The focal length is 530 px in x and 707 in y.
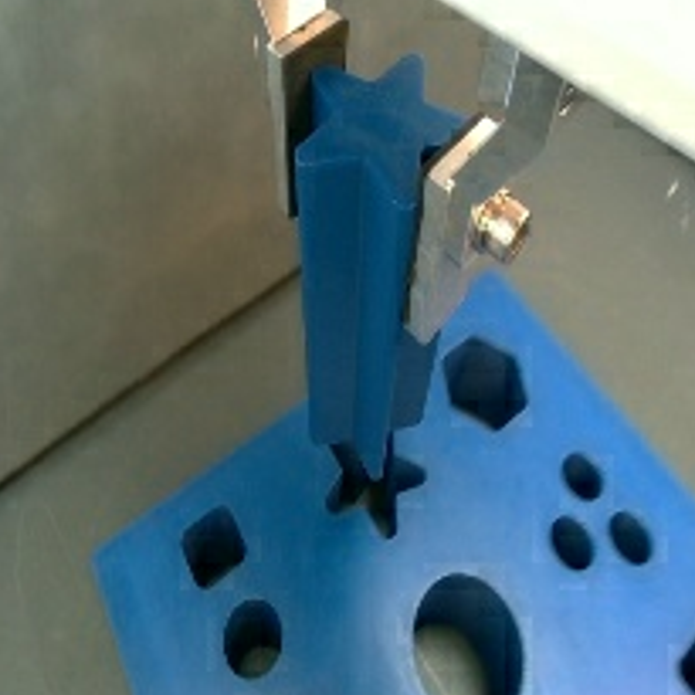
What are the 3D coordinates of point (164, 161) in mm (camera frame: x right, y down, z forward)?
(-105, -80, 301)

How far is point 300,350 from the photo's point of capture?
1.075 ft

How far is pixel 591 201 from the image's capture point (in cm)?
41.6

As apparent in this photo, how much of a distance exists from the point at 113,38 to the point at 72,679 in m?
0.242

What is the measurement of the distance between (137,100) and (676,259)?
1.224ft

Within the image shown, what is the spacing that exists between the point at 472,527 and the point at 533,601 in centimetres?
3.2

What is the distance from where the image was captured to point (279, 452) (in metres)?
0.239

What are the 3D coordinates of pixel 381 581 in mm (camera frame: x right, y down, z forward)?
(14, 71, 214)

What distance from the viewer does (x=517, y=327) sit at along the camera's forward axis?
282 mm

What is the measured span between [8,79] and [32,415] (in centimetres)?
12.8

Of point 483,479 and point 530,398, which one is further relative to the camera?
point 530,398

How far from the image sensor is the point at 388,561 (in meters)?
0.218

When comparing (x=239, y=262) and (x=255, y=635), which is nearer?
(x=255, y=635)

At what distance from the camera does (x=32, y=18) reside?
0.260 m

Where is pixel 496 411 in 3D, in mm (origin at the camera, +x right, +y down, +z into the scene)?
(82, 27, 295)

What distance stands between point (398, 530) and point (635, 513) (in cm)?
10.6

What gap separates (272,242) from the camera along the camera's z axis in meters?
0.344

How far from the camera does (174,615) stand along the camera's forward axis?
0.662ft

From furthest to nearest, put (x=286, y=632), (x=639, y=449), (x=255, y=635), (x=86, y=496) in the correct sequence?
(x=86, y=496), (x=639, y=449), (x=255, y=635), (x=286, y=632)

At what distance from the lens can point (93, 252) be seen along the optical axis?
11.21 inches

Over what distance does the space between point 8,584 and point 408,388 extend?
0.214 meters

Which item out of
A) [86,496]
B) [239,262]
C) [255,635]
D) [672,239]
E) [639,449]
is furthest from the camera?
[672,239]
